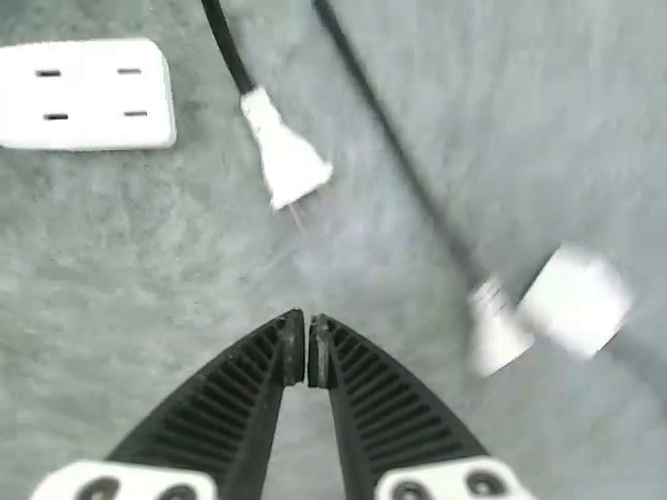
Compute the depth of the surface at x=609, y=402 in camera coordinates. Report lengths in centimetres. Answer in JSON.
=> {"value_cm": 27.8}
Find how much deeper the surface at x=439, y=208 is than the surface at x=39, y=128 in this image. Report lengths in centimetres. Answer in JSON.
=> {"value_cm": 6.1}
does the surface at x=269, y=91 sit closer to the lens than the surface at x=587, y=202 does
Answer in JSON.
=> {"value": true}
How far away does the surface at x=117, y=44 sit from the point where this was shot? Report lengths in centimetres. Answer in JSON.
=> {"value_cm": 15.3}
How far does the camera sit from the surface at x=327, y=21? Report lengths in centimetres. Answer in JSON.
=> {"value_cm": 18.3}
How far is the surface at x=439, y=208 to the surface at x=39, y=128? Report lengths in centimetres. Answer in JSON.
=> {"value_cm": 15.5}
